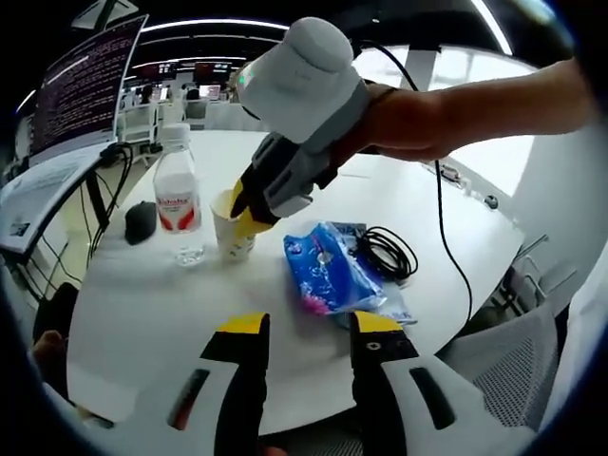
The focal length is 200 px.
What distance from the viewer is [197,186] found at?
0.611 feet

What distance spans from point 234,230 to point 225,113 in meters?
1.100

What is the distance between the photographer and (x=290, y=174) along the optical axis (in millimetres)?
153

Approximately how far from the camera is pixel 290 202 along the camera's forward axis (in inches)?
6.27

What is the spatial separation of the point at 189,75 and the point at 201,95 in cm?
49.1

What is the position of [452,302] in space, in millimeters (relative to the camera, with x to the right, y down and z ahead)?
(250, 134, 268)

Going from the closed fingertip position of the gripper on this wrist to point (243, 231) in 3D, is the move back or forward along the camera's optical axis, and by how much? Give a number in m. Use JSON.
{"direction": "forward", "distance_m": 0.066}

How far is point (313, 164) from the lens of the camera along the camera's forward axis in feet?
0.456

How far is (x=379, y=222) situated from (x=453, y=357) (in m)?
0.323

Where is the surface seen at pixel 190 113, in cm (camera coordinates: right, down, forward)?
(-165.4, -155.9, 208.2)

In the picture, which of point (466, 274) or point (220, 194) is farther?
point (466, 274)

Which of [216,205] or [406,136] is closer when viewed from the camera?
[406,136]

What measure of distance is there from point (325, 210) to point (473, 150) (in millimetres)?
2672

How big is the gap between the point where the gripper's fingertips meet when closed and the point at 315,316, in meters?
0.108

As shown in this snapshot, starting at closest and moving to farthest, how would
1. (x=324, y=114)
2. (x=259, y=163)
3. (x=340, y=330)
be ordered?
(x=324, y=114)
(x=259, y=163)
(x=340, y=330)

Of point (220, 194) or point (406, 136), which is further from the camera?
point (220, 194)

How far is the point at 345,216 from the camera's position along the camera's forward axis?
426mm

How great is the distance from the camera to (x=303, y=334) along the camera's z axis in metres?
0.195

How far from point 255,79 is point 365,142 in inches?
3.40

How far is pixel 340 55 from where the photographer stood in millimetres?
72

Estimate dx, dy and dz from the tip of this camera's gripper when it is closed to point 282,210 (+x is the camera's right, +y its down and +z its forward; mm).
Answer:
(-20, -64, 42)

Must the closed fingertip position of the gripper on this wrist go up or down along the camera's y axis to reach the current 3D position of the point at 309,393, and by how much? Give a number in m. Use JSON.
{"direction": "down", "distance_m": 0.107}

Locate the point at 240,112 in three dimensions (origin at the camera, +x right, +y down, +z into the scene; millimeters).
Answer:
(-417, -683, 1014)

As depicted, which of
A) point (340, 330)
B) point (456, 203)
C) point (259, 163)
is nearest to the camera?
point (259, 163)

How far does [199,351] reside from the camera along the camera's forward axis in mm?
147

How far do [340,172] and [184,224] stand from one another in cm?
57.3

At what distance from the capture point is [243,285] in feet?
0.758
